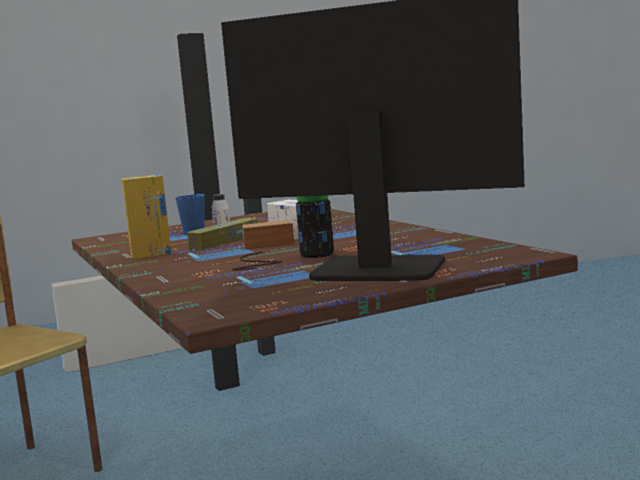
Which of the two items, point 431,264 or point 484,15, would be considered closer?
point 484,15

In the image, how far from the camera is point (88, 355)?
3.64 metres

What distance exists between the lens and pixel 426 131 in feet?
4.30

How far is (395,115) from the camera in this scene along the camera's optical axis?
132.2 cm

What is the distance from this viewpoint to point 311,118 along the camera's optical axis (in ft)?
4.50

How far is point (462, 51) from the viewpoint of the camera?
1.27 m

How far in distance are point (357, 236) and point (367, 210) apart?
0.05 m

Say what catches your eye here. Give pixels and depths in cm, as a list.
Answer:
- box (146,216): 169.0 cm
- bottle (220,209): 198.6 cm

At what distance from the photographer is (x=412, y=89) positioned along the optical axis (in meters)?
1.30

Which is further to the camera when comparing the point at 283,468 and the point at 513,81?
the point at 283,468

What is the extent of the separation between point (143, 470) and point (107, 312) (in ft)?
4.13

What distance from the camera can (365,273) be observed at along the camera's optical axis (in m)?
1.32

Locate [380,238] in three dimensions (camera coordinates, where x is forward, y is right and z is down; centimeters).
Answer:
(134.4, 10.5, -0.3)

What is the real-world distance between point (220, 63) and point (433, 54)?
3.35 metres

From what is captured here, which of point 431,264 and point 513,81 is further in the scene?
point 431,264

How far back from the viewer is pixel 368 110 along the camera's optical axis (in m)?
1.34

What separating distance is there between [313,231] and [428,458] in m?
1.23

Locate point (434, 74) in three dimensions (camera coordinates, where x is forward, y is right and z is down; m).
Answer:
(1.288, 0.191, -0.276)
